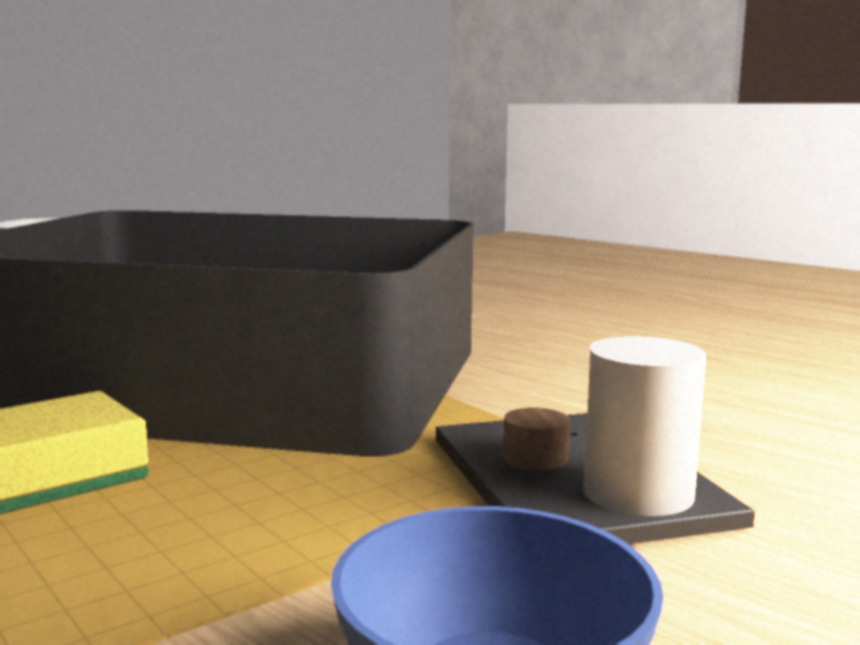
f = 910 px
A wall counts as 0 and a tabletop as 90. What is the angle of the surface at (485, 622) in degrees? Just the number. 50
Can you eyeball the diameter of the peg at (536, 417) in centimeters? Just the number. 3.4
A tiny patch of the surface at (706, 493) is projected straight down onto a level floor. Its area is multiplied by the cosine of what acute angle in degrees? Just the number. 0
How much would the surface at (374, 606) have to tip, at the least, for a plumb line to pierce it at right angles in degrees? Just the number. 60
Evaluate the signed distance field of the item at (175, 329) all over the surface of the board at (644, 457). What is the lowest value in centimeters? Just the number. 1.0
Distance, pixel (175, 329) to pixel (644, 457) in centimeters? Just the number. 26.0
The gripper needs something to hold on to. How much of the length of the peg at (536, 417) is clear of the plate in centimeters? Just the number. 2.2
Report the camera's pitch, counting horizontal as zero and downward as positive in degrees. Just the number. 13
